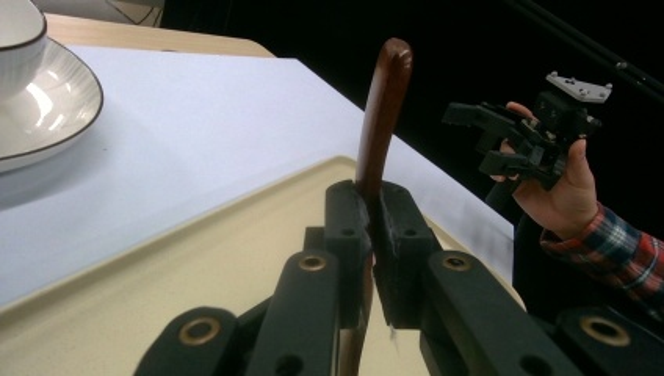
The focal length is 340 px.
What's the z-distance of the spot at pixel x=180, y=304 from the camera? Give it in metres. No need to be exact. Approximately 0.19 m
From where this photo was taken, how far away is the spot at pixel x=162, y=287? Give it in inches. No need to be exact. Approximately 8 in
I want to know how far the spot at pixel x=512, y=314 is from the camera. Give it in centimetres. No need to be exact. Approximately 6 cm
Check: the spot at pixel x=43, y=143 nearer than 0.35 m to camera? Yes
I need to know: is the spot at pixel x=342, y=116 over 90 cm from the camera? No
